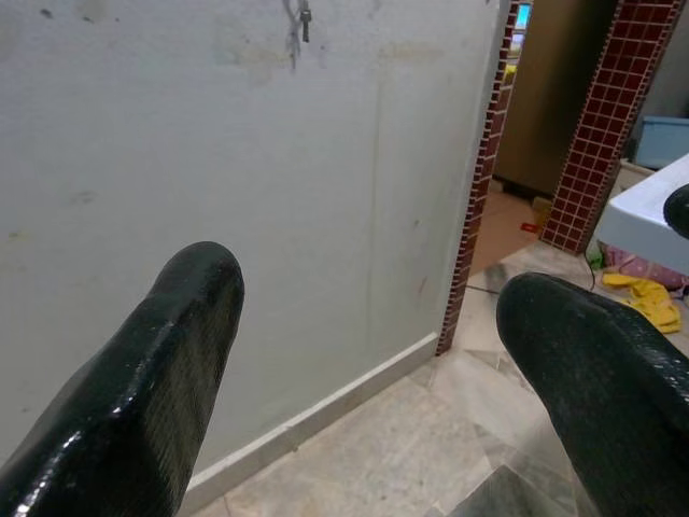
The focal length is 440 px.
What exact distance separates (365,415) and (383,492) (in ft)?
0.655

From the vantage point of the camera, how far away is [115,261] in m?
0.573

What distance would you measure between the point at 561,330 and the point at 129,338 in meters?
0.075

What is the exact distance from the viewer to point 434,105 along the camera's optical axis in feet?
2.837

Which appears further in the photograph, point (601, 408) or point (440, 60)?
point (440, 60)

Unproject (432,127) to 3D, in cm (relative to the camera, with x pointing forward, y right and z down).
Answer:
(88.7, 18.0, -26.5)

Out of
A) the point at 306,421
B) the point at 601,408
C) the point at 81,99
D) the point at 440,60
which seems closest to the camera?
the point at 601,408

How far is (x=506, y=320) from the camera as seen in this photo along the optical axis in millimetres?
100

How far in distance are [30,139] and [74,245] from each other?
0.131 m

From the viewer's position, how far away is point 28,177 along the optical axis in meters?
0.471

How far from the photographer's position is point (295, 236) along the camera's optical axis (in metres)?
0.766

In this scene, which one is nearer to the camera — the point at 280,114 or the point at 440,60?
the point at 280,114

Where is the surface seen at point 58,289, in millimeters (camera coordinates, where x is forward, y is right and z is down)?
(540, -353, 39)

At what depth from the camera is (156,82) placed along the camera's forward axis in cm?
51.4

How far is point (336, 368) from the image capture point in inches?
39.86

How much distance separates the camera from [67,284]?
1.787 ft

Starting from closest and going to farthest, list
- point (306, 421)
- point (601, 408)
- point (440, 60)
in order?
point (601, 408)
point (440, 60)
point (306, 421)

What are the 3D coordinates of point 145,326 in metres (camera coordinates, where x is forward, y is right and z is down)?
(0.068, -0.031, 0.011)

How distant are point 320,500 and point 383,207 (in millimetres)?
628

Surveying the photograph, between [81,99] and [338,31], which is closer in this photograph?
[81,99]

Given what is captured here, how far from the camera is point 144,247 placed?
590 millimetres

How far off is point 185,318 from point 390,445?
106.9cm

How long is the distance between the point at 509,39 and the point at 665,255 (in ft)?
2.061
